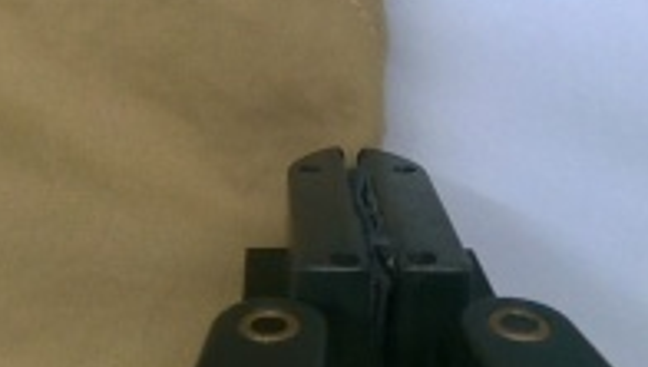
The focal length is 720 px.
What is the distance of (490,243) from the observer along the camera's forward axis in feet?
0.42

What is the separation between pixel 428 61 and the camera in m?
0.14

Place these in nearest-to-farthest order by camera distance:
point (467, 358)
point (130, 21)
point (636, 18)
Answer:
point (467, 358) < point (130, 21) < point (636, 18)

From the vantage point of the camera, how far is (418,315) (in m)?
0.08

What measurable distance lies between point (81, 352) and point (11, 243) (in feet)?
0.06

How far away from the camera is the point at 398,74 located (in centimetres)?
12.8

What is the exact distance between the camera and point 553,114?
137 mm

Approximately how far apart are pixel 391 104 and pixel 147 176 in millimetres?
45

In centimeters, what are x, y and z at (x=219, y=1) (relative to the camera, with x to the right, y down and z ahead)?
(-1.8, -3.1, 12.3)

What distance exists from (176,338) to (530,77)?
0.271 feet

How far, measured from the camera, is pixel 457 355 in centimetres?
7.2

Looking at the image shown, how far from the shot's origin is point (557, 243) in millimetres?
130

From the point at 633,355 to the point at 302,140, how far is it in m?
0.07

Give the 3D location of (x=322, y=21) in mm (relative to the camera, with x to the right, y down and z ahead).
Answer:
(0, -28, 123)

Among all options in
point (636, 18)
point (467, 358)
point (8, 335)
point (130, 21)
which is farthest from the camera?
point (636, 18)

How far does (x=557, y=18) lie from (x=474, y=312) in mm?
89

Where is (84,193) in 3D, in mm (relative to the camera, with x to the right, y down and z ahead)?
(-37, 1, 108)

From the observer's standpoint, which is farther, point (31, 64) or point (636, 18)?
point (636, 18)

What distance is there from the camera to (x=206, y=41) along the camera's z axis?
120mm

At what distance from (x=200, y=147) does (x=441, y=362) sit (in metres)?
0.06

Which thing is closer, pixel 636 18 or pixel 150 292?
pixel 150 292

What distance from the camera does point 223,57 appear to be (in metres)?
0.12

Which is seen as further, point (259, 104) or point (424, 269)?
point (259, 104)
